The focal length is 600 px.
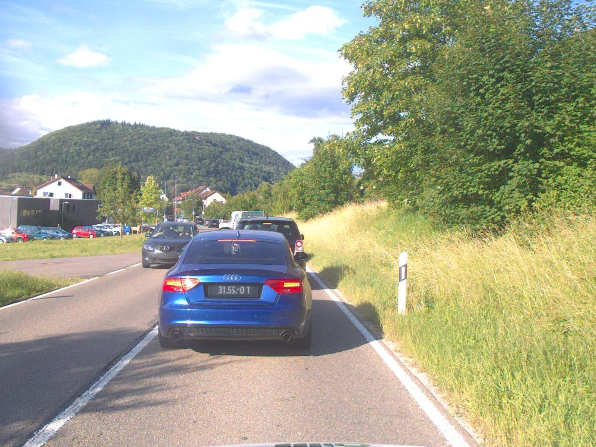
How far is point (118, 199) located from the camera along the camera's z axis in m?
57.1

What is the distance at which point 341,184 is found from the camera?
56958mm

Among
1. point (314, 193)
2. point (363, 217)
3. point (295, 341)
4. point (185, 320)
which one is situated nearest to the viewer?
point (185, 320)

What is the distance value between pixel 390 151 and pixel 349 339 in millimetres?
20250

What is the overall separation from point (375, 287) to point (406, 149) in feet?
38.9

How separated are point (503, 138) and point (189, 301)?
1354 cm

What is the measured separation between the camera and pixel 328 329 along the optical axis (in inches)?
341

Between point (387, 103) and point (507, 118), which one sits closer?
point (507, 118)

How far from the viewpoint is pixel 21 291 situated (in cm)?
1166

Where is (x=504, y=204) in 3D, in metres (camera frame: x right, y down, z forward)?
(5.89, -0.51, 17.22)

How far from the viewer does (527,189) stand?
16.3 m

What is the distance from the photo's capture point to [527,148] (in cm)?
1666

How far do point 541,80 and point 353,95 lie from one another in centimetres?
1110

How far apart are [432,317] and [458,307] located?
1.33 feet

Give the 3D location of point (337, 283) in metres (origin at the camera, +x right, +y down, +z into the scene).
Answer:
(0.99, 1.44, 15.18)

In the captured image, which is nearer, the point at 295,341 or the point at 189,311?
the point at 189,311

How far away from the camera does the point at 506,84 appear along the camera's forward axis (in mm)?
16656

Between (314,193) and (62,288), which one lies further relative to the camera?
(314,193)

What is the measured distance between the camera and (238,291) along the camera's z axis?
21.2 ft

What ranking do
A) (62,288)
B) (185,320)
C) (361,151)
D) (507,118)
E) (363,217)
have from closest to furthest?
(185,320), (62,288), (507,118), (361,151), (363,217)

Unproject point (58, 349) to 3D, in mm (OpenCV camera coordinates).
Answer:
(-2808, 1407, 7033)

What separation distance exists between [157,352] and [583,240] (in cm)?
780

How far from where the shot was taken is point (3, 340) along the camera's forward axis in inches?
294
